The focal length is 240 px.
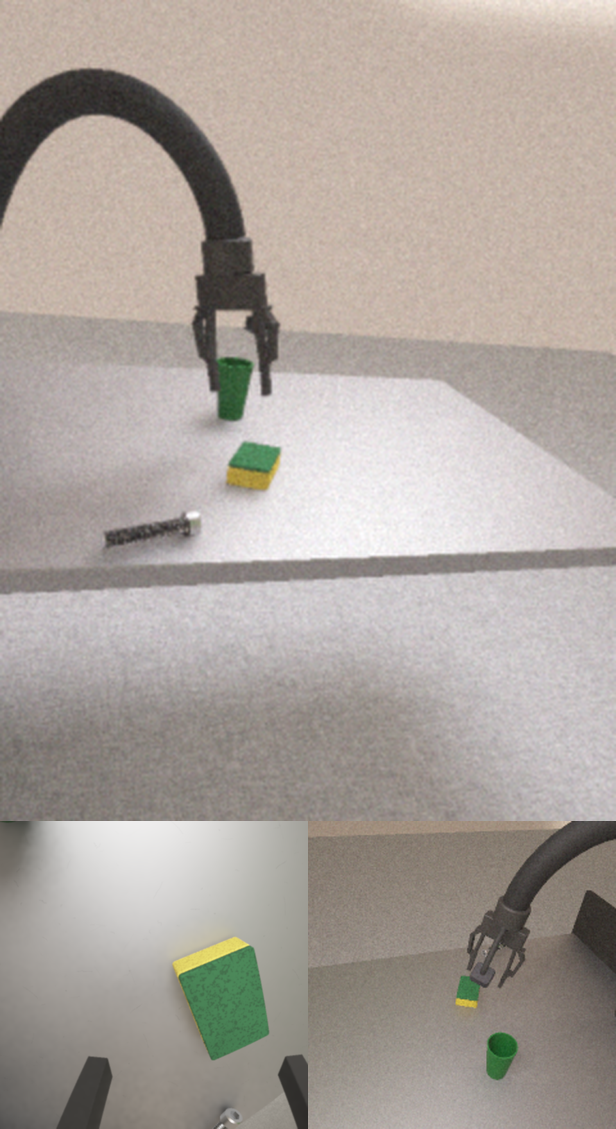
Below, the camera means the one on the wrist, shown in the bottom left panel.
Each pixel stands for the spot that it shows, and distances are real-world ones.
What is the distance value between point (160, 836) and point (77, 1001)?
154 millimetres

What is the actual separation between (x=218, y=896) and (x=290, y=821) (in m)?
0.10

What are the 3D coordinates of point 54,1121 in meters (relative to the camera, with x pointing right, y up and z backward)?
(-0.146, -0.205, -0.272)

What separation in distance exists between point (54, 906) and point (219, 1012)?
15.6cm

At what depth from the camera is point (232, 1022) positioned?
0.620 ft

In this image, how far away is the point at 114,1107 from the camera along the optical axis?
0.873 feet

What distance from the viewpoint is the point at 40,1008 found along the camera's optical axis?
20.3 cm

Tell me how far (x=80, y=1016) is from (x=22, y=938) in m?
0.09

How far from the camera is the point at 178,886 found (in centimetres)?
17.4

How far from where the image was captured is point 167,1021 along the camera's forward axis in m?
0.22

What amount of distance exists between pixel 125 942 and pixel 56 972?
66 mm

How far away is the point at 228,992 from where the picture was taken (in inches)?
6.96

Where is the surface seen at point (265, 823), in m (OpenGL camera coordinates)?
(0.092, 0.130, -0.156)

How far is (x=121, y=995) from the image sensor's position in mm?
205

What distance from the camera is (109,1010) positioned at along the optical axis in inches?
8.27

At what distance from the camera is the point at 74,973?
7.61 inches

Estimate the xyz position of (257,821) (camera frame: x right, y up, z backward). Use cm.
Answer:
(8.3, 13.0, -15.5)
